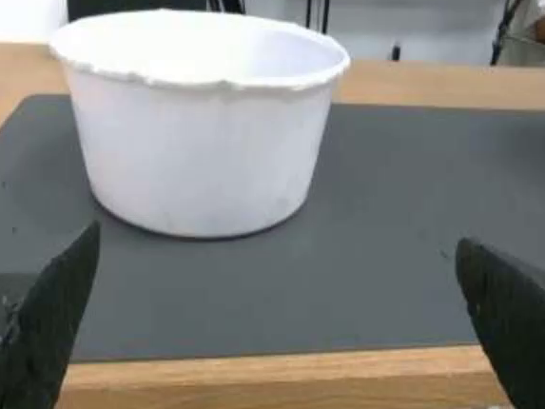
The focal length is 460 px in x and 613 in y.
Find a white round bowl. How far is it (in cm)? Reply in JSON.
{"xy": [201, 108], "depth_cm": 30.4}
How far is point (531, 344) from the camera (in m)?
0.098
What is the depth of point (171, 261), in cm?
33.4
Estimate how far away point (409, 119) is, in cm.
60.1
